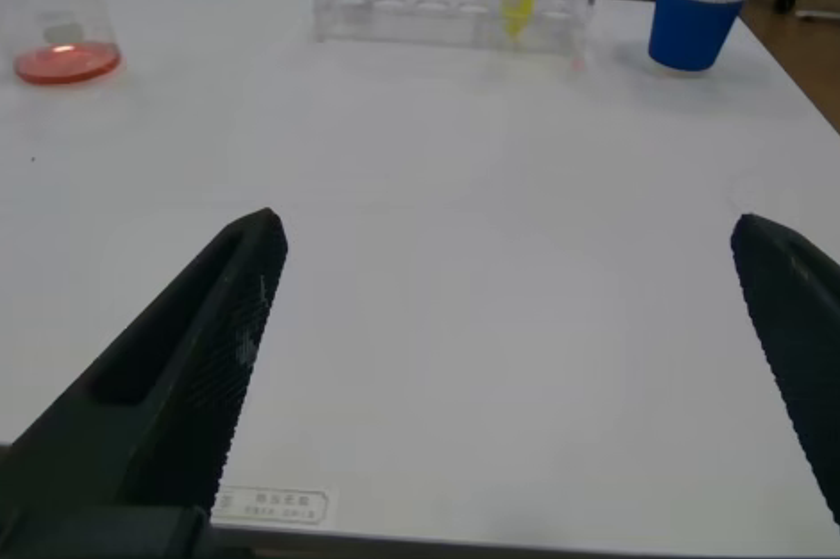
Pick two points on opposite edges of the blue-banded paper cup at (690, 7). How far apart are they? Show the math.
Actual size ≈ 6.5 cm
Edges: (656, 2), (737, 14)
Size in the image = √((737 - 656)² + (14 - 2)²) = 82 px
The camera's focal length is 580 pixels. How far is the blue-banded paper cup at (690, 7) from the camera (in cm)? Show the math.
Depth = focal length × actual size / size in the image = 580 × 6.5 / 82 = 46.0 cm
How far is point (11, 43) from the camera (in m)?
0.40
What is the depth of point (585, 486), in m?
0.23
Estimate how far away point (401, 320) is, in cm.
28.5
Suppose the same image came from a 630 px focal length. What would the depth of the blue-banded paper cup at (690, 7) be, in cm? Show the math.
Depth = focal length × actual size / size in the image = 630 × 6.5 / 82 = 49.9 cm
